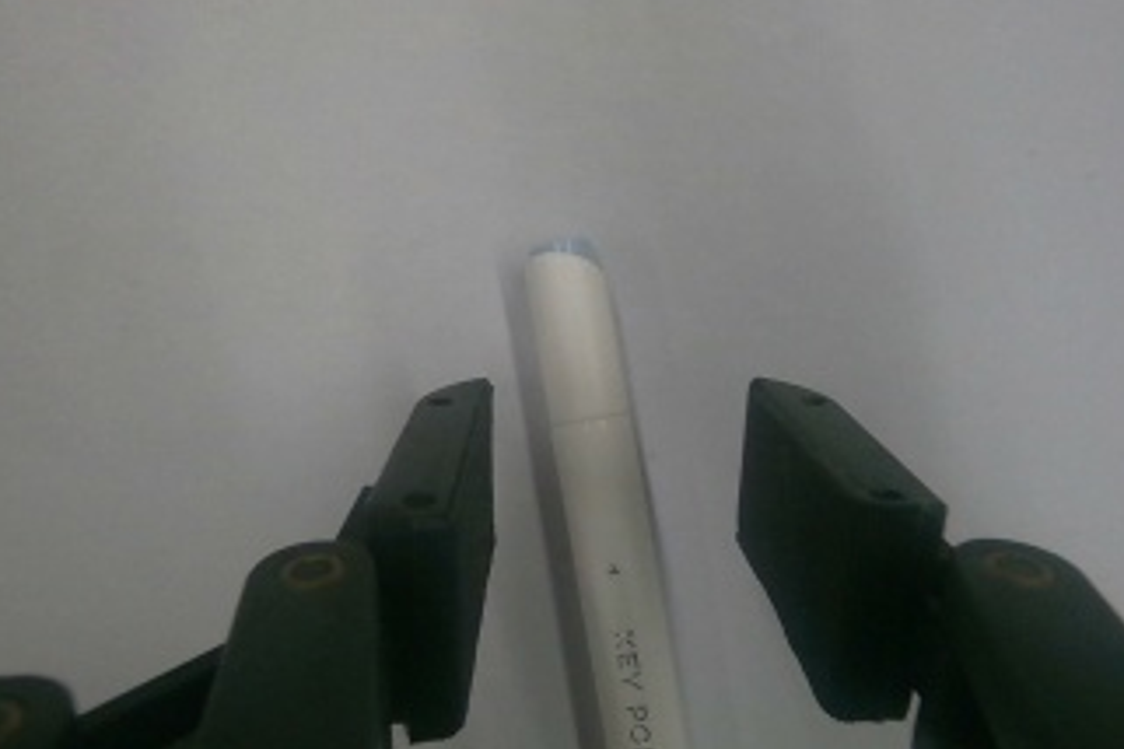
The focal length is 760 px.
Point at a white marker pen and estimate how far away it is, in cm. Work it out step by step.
Position in the image: (586, 481)
Edges: (569, 535), (652, 521)
Size in pixels = √((652 − 569)² + (535 − 521)²) = 84 px
True size ≈ 1.3 cm
Depth = focal length × true size ÷ size in pixels = 760 × 1.3 ÷ 84 = 11.8 cm
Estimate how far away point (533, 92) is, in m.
0.126
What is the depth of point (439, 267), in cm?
12.3
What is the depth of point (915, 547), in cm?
6.8
